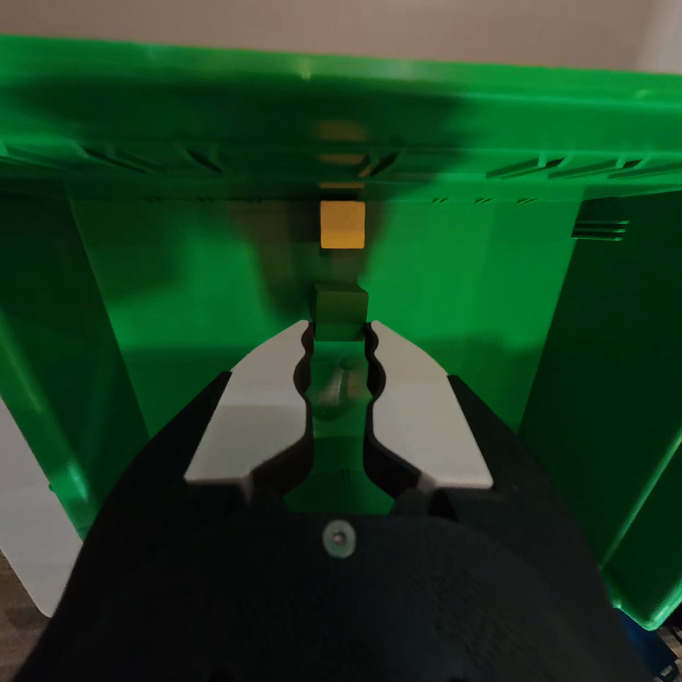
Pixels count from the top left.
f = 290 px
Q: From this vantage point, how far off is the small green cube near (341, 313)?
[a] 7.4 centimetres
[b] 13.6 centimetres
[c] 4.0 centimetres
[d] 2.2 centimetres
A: b
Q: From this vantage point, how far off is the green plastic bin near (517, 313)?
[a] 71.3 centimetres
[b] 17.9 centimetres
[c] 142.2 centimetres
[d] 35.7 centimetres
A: b
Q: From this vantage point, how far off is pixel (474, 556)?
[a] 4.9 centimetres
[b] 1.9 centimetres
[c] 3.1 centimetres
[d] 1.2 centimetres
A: a
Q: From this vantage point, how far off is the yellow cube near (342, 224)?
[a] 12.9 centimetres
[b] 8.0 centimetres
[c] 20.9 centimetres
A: a
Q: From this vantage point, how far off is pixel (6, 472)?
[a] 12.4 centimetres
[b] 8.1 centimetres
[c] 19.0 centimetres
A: c
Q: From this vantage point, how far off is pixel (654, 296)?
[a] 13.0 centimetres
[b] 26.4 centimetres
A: a
